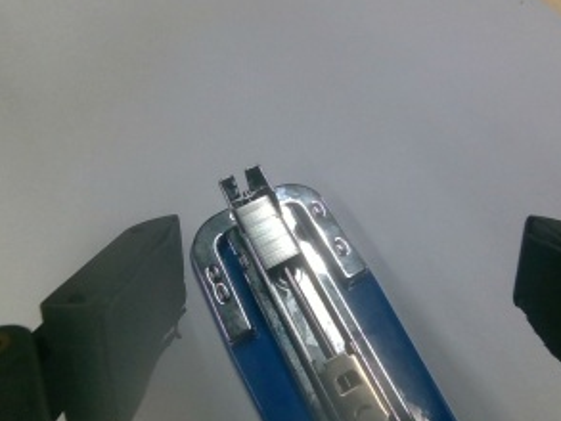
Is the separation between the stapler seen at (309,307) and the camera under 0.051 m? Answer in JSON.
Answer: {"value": false}
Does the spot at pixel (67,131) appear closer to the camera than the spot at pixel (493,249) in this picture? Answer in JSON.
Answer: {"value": false}
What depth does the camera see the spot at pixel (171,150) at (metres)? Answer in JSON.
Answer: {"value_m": 0.197}
